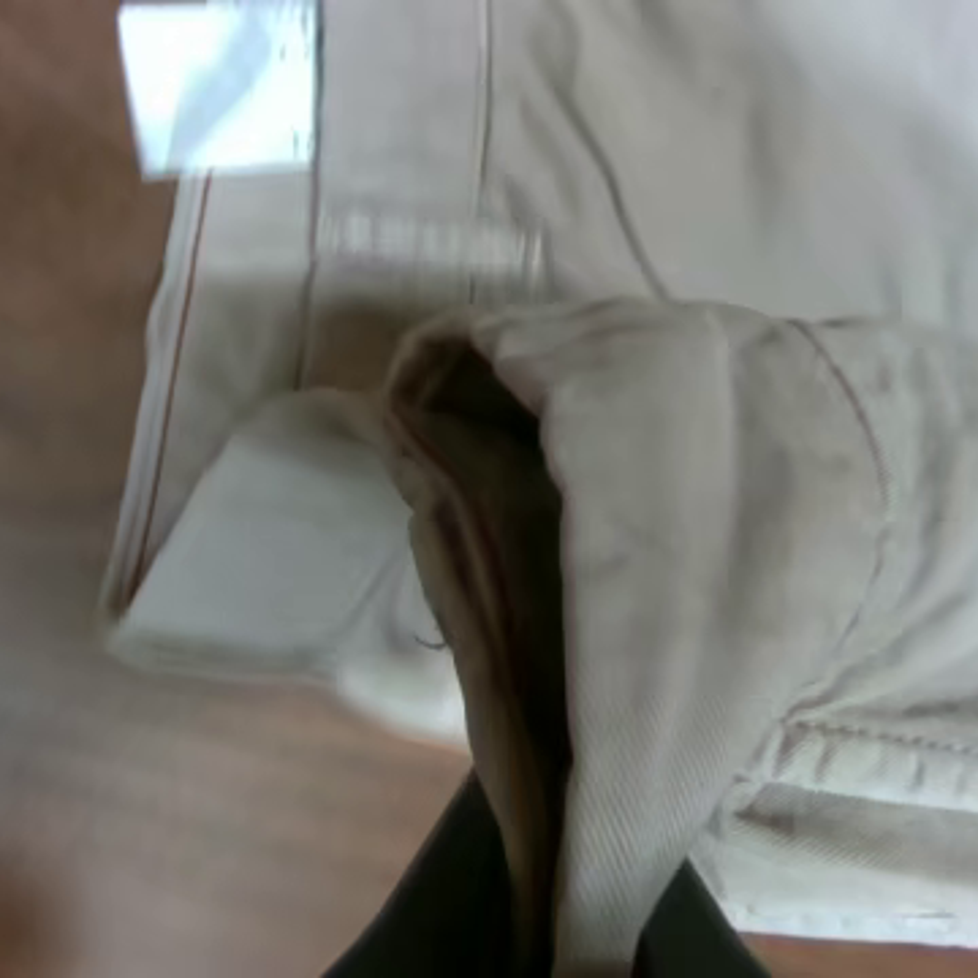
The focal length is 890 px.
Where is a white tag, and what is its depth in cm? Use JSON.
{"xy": [218, 55], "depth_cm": 20.1}
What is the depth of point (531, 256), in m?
0.23
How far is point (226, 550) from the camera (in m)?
0.22
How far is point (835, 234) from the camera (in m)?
0.27
